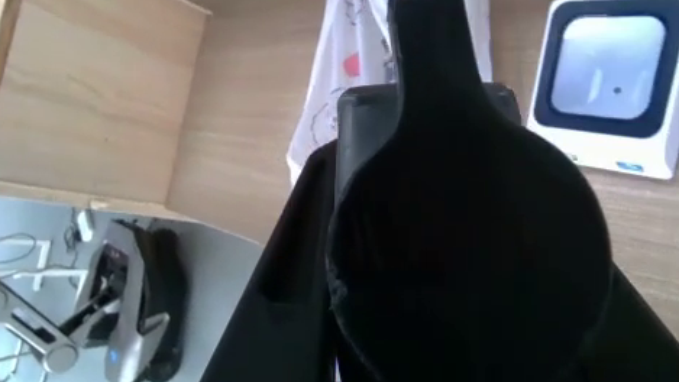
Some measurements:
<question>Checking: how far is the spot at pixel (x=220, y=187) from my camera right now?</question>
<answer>about 0.671 m</answer>
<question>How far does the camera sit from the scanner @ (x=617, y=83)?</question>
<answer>about 0.293 m</answer>
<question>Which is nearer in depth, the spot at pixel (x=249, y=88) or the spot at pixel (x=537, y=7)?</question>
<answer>the spot at pixel (x=537, y=7)</answer>
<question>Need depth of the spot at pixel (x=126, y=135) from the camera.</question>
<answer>about 0.723 m</answer>
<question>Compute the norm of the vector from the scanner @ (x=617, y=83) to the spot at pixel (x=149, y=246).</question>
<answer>about 1.834 m</answer>
